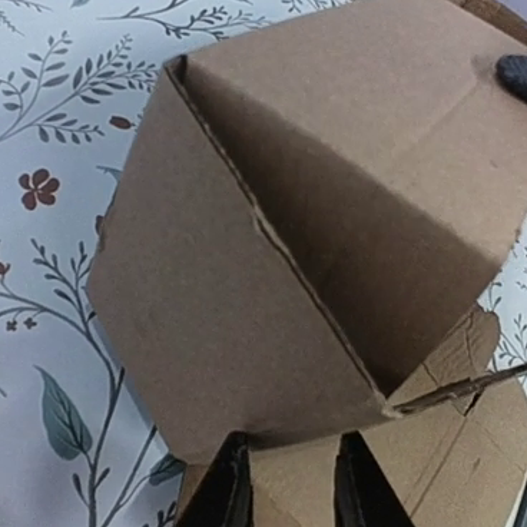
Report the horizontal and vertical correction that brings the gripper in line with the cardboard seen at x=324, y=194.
The lateral and vertical move bringing the gripper in line with the cardboard seen at x=324, y=194 is 4 millimetres to the right and 58 millimetres up.
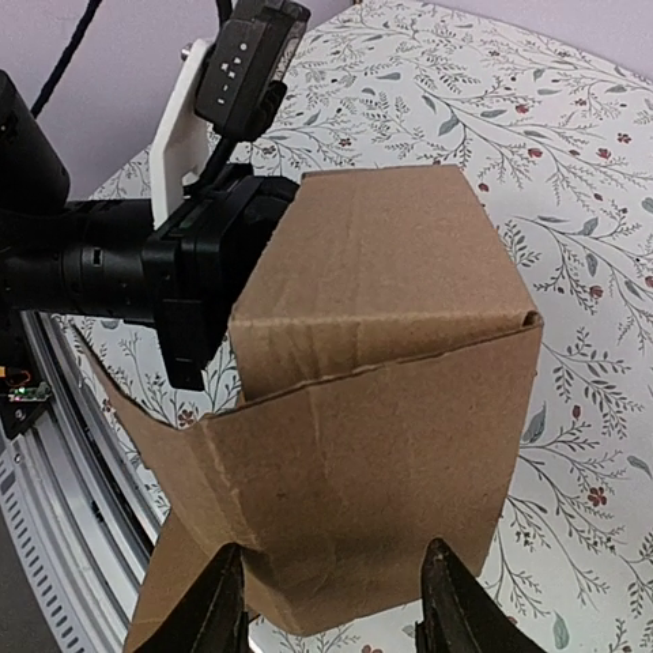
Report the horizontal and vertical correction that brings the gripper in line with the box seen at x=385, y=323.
The lateral and vertical move bringing the gripper in line with the box is 10 millimetres to the right and 52 millimetres up.
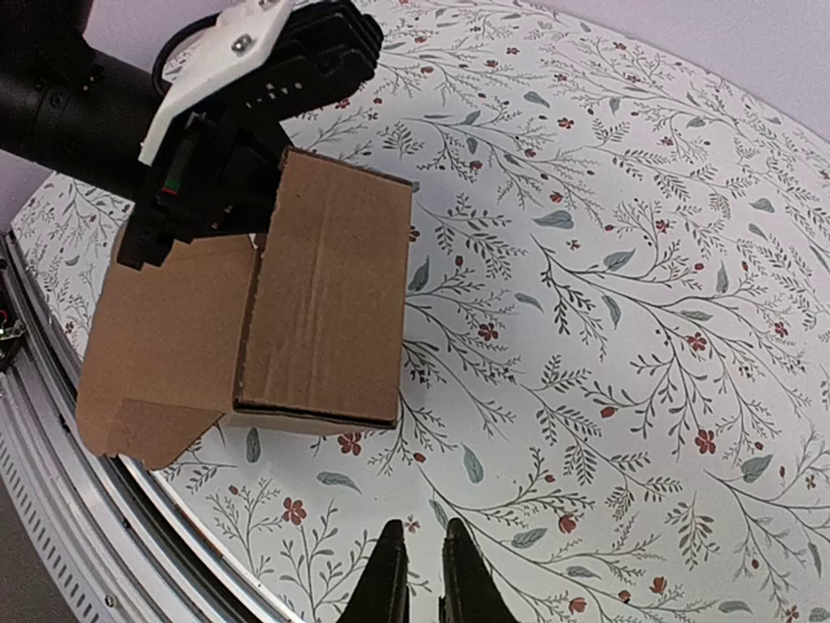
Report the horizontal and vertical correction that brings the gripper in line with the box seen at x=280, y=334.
The lateral and vertical move bringing the gripper in line with the box is 49 millimetres to the left and 15 millimetres up.
